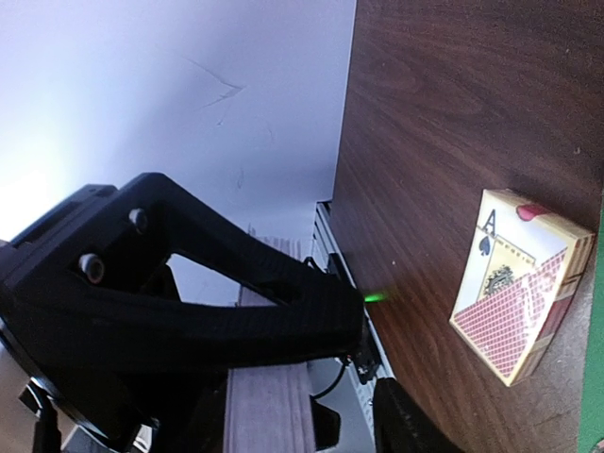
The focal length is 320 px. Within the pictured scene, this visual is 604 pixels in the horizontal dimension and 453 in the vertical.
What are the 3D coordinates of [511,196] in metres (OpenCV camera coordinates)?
(0.109, -0.014, 0.145)

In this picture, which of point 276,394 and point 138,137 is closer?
point 276,394

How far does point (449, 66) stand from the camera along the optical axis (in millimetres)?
196

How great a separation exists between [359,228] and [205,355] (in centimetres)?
34.8

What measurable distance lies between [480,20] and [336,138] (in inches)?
13.75

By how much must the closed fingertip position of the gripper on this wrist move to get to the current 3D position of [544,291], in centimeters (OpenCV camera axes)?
(10.7, -2.4, 2.5)

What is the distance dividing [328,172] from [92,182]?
415 millimetres

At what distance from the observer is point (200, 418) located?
67mm

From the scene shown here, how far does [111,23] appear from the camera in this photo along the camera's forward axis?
1.057 feet

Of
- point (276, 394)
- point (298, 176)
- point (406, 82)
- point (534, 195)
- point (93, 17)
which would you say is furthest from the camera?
point (298, 176)

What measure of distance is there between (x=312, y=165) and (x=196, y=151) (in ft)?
0.629

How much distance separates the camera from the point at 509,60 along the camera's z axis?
0.142 m

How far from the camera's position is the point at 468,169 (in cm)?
19.4

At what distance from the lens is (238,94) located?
0.430 metres

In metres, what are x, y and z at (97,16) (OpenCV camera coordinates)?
(-0.287, -0.285, 0.310)

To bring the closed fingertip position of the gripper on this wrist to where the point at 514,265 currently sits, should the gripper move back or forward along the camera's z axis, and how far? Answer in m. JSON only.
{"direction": "forward", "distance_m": 0.044}

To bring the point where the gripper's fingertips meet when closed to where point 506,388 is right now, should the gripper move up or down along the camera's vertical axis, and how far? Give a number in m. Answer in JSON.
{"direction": "down", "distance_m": 0.049}

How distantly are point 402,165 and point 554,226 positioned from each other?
180 millimetres

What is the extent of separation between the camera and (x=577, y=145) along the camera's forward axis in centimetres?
11.0

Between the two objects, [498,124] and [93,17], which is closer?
[498,124]

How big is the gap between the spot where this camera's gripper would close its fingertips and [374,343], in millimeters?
295

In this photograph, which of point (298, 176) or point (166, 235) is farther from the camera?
point (298, 176)

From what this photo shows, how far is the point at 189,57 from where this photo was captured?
382mm

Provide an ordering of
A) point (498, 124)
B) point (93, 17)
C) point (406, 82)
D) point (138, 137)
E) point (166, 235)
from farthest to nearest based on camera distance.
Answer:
point (138, 137) → point (93, 17) → point (406, 82) → point (498, 124) → point (166, 235)

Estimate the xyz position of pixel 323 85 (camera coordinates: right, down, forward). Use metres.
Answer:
(0.024, -0.200, 0.433)

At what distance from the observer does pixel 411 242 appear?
0.909 feet

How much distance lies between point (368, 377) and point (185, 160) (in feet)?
1.364
